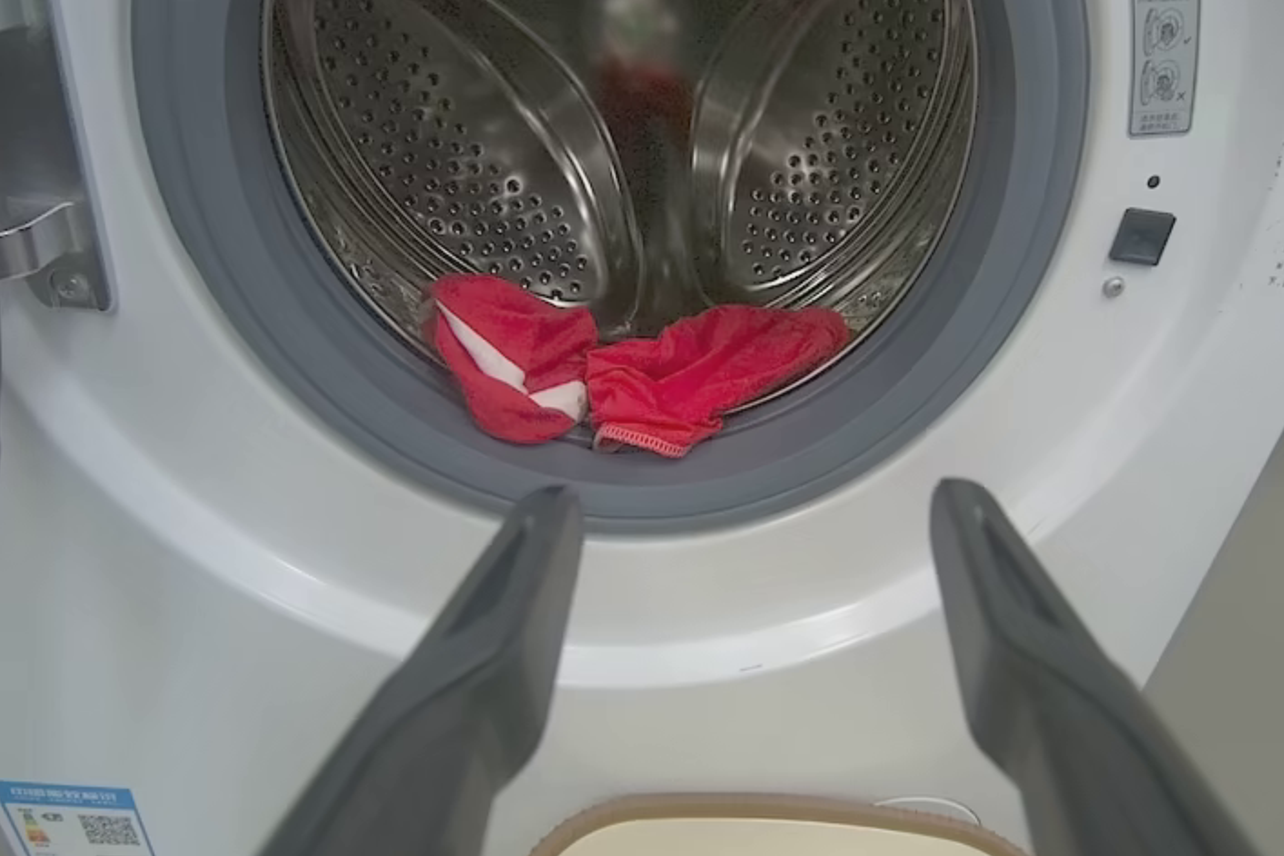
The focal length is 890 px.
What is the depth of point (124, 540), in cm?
34.9
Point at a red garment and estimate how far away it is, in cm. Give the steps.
Pixel: (723, 355)
Opposite edges: (595, 417), (847, 329)
Apparent size = sqrt((847 - 595)**2 + (417 - 329)**2) = 267 px
Actual size ~ 13.5 cm
Distance from the camera = focal length * actual size / apparent size = 890 * 13.5 / 267 = 45.0 cm
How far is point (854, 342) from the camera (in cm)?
43.6
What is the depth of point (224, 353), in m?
0.331
